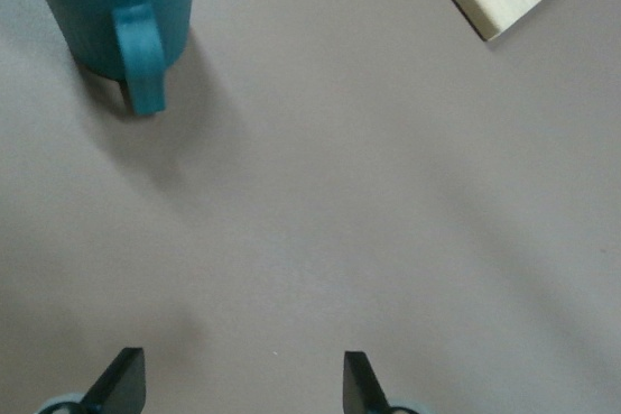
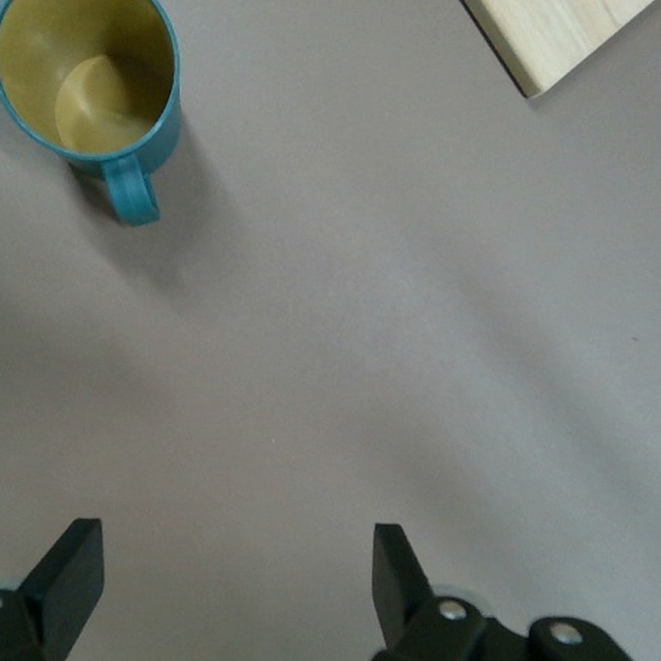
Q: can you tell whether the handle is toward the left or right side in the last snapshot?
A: Left.
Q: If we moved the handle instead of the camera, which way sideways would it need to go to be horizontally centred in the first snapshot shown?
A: Right.
